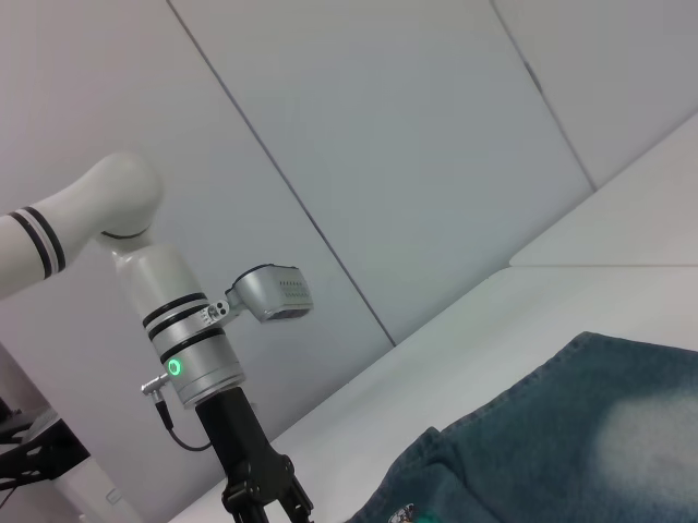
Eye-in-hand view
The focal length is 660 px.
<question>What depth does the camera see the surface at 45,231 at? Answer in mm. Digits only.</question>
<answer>500</answer>
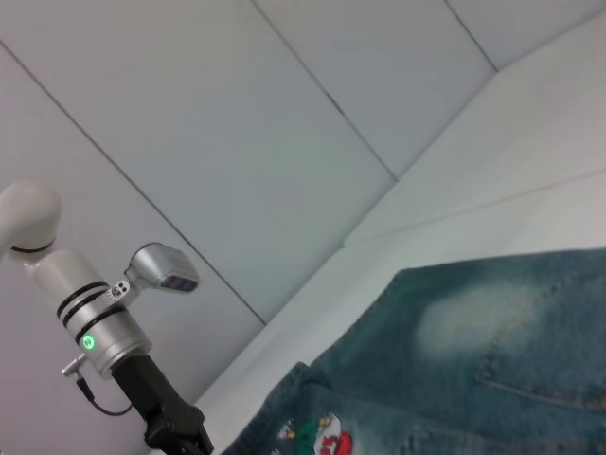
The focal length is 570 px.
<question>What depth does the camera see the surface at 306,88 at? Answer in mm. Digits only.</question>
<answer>1076</answer>
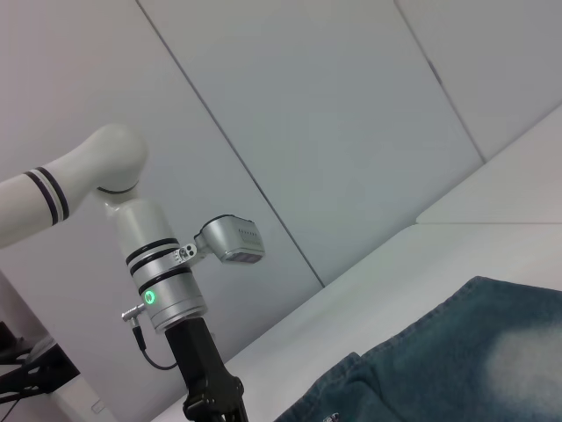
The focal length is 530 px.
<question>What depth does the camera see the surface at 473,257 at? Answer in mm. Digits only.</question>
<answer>694</answer>
